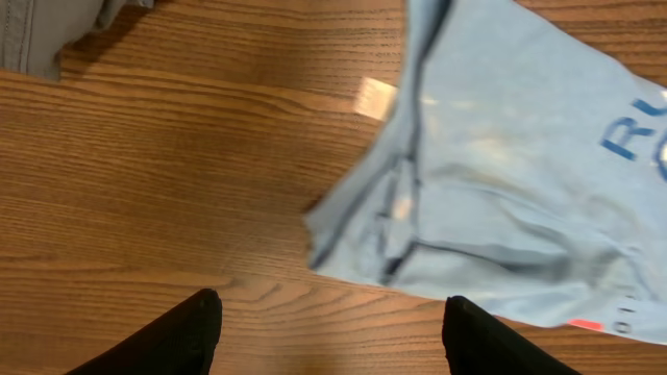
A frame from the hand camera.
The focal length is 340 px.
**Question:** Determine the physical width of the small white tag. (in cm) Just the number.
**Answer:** 2.7

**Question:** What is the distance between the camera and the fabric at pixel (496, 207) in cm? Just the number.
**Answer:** 27.3

